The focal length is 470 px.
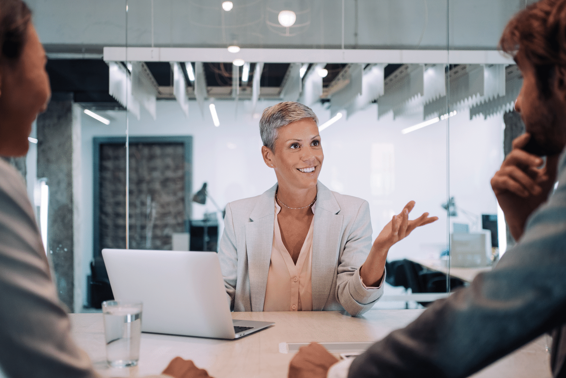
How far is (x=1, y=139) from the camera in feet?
2.88

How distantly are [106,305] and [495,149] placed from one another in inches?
183

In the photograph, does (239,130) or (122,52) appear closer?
(122,52)

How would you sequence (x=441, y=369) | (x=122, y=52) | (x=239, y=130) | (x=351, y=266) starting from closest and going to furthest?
(x=441, y=369)
(x=351, y=266)
(x=122, y=52)
(x=239, y=130)

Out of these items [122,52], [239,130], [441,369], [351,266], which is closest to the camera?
[441,369]

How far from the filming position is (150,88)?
4.68m

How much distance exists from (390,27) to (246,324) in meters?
4.42

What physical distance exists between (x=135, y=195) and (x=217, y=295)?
3.76 m

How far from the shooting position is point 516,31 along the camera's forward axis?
986mm

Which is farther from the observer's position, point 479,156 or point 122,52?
point 479,156

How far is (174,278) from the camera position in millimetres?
1444

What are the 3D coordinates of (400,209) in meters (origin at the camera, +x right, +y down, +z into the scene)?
(1.19, 0.21, 4.73)

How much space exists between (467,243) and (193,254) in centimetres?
409

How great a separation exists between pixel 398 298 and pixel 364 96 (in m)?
2.03

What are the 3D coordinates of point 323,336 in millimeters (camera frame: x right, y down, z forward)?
(131, 479, 1517)

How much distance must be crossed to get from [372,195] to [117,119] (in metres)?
2.97

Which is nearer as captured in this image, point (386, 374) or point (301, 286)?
point (386, 374)

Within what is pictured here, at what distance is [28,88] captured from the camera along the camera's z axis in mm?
876

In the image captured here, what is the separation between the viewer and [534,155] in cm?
115

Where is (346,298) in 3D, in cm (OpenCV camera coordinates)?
(26, 45, 190)

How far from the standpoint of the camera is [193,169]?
4960 millimetres

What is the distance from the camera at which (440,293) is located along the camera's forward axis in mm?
4919

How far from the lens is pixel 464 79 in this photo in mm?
4714
